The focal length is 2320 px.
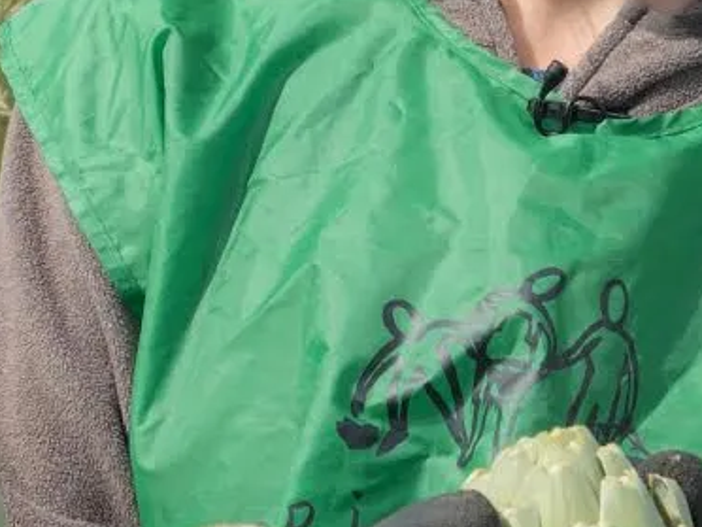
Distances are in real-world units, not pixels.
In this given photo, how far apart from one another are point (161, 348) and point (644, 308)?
0.76 feet

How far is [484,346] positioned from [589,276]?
0.06 meters

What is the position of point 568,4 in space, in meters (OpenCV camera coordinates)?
(0.11, -0.13, 1.21)

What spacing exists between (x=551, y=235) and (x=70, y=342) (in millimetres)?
240

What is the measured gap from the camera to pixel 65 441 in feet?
3.70

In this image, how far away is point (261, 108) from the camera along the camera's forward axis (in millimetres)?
1156

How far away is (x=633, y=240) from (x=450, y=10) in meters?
0.17

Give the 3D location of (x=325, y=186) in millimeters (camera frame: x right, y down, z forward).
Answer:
(-12, -38, 1124)

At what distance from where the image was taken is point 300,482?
1.07 meters

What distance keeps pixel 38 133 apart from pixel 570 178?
265 mm

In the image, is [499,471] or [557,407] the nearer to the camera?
[499,471]

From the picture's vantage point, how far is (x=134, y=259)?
1129 millimetres

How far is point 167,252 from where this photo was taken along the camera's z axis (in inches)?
43.7

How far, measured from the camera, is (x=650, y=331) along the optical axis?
1098 millimetres

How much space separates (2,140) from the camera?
64.6 inches

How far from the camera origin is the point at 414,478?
1.07 metres

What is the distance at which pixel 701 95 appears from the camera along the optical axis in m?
1.15

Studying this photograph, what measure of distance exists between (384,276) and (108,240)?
0.46ft

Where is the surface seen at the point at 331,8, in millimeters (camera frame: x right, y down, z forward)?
(-10, -130, 1176)

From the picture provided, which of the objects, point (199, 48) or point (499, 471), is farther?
point (199, 48)

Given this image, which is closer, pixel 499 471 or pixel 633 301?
pixel 499 471
